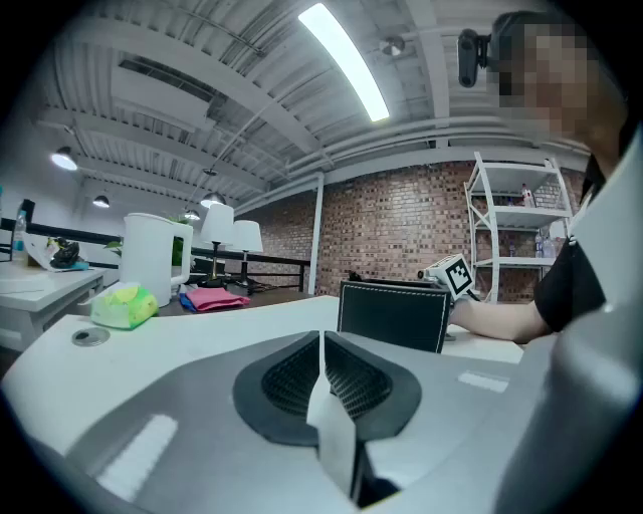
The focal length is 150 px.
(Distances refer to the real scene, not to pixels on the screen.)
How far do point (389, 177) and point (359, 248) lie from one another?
3.681ft

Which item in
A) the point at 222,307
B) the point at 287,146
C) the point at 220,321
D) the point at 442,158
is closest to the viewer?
the point at 220,321

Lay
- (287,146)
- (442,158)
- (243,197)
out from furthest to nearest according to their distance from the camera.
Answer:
(243,197) → (287,146) → (442,158)

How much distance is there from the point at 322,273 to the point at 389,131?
2.240 metres

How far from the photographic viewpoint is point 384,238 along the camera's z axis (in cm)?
190.2

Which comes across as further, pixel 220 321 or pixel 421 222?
pixel 421 222

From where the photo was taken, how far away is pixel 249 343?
213 millimetres

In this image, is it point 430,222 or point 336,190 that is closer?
point 430,222

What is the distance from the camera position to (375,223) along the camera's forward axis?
78.36 inches

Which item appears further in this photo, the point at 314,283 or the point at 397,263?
the point at 314,283

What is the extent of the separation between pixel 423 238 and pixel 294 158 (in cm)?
264.2

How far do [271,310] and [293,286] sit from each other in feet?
6.361

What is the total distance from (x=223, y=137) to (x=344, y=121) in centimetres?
198.7

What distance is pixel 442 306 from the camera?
0.286ft

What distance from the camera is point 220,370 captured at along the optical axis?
0.052 meters

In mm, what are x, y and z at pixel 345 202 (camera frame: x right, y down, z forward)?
(387, -858, 2296)

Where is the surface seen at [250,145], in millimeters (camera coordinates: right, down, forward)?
(-1198, -1920, 2125)

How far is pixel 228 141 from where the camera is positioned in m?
2.011

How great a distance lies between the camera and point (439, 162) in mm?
1494

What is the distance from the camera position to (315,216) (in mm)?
2545

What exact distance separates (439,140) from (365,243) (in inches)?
68.92

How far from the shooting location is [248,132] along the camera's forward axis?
196.9 cm

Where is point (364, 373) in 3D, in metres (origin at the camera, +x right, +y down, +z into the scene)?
(0.022, 0.059, 0.064)
